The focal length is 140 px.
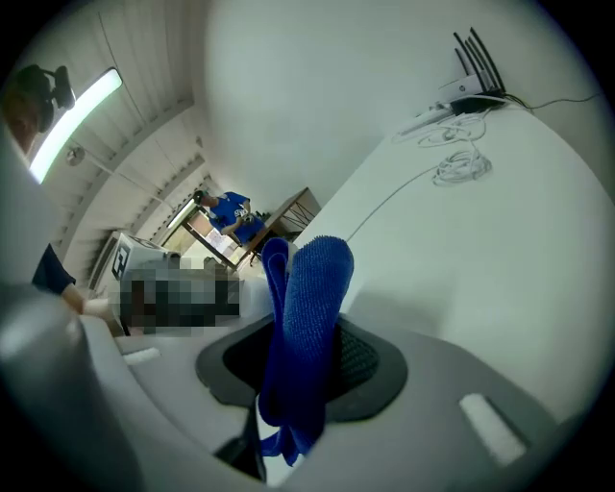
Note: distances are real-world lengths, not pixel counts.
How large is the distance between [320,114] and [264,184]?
1395 mm

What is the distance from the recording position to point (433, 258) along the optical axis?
0.116 meters

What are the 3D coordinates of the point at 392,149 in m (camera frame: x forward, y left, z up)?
(0.417, -0.304, 0.328)

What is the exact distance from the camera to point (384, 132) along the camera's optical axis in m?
0.602

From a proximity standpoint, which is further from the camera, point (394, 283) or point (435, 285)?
point (394, 283)

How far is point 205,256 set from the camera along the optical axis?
4281 millimetres

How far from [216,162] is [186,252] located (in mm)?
3255

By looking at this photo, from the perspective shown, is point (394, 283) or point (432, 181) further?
point (432, 181)

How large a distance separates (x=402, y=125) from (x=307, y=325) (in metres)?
0.881

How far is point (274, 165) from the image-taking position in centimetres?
145.1

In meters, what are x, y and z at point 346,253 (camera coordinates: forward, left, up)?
(0.087, -0.024, -0.007)

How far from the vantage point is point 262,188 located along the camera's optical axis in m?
2.078

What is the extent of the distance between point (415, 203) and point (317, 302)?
8.41 inches

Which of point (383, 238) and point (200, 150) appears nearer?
point (383, 238)

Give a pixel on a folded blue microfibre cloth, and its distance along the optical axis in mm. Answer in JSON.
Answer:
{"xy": [312, 287], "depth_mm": 76}

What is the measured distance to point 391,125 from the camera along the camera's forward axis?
0.551 metres

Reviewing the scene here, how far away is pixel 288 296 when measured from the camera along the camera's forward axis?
7.9 centimetres

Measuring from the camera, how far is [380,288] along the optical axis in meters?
0.141
